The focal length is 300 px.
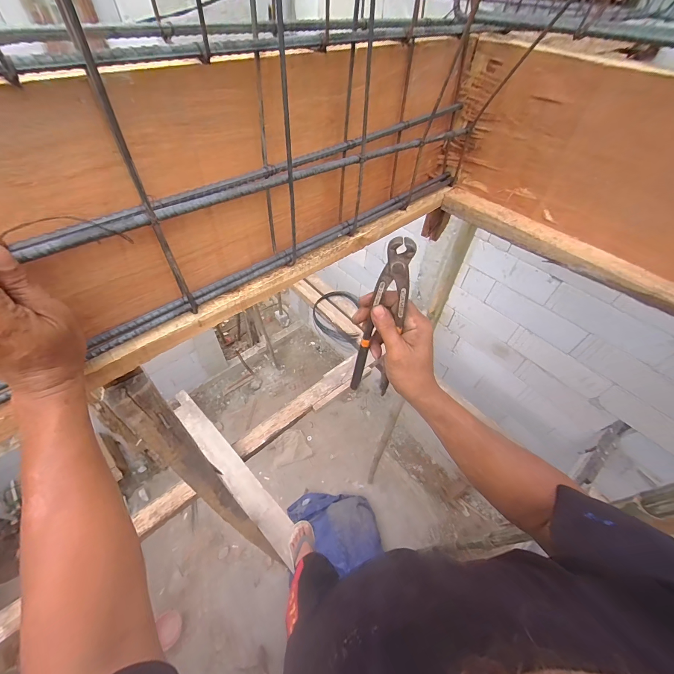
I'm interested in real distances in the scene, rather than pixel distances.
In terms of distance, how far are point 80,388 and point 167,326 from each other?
0.421 ft

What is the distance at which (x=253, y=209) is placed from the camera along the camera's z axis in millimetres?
448

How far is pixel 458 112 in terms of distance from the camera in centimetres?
62.4

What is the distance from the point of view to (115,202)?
1.063ft

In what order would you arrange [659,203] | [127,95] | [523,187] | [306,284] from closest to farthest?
[127,95] < [659,203] < [523,187] < [306,284]

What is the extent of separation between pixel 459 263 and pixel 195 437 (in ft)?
4.823

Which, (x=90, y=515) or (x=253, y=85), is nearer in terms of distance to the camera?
(x=90, y=515)

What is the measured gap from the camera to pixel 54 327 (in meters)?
0.260

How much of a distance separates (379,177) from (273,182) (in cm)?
27.7

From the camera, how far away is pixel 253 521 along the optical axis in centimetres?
130.2

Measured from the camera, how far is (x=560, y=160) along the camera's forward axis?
55.7 cm

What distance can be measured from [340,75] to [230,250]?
289 millimetres

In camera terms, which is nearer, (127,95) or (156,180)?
(127,95)

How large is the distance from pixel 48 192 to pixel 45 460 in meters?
0.247

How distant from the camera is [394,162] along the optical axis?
58.2 cm

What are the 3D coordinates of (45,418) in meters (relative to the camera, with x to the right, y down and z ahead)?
(-0.266, 0.075, 0.277)

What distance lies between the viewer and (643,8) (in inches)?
40.59

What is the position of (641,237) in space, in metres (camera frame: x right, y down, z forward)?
(0.594, -0.194, 0.592)

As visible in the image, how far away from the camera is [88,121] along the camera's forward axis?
278mm

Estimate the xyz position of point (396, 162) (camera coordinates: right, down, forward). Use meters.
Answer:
(0.115, -0.337, 0.584)

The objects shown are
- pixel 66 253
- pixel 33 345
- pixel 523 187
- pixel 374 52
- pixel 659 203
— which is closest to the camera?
pixel 33 345

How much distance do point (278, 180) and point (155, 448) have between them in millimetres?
493

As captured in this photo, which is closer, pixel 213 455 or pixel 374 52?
pixel 374 52
